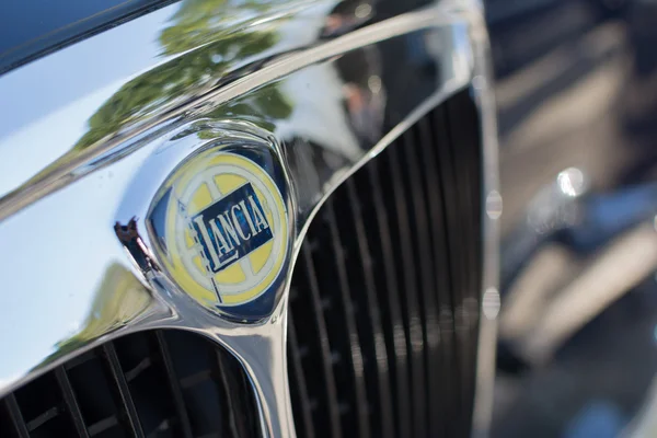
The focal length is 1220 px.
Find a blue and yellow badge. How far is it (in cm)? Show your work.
Pixel: (226, 230)
Endpoints: (215, 149), (239, 320)
Span in the image = sqrt((239 - 215)**2 + (320 - 149)**2) = 173 px
Actual span ~ 6.0 cm
Depth = focal length * actual span / span in the image = 1220 * 6.0 / 173 = 42.3 cm
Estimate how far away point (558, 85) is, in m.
0.62
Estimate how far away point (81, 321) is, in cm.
39.7
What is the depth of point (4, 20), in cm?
41.6
